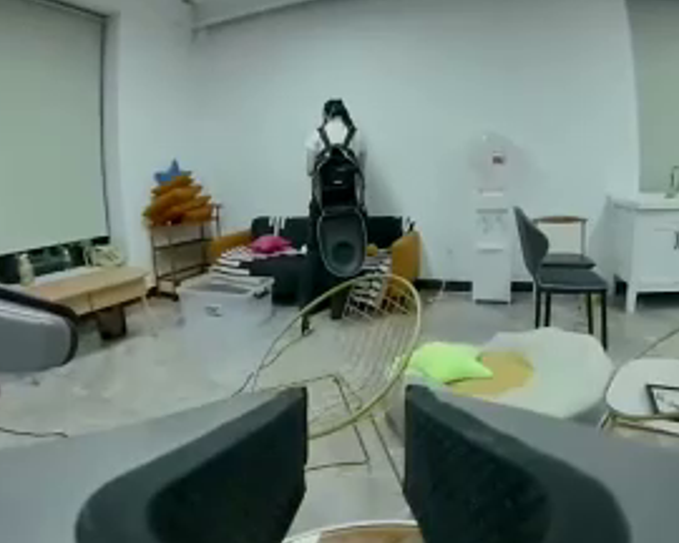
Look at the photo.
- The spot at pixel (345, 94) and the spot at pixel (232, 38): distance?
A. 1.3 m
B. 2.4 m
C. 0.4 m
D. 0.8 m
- A
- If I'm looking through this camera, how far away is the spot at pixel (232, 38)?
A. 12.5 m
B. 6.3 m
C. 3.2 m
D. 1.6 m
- C
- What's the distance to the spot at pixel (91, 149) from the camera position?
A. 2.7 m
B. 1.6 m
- A
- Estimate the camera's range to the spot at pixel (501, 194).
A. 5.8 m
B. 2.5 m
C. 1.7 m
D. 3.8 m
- B
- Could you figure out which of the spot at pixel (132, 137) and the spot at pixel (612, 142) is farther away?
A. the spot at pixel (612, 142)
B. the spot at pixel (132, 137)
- B
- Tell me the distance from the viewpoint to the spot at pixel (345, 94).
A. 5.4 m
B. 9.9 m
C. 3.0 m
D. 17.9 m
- C
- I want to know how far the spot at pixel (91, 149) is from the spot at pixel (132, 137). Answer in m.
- 0.4 m
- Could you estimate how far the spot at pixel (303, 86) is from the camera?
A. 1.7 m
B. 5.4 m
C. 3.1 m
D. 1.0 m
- C
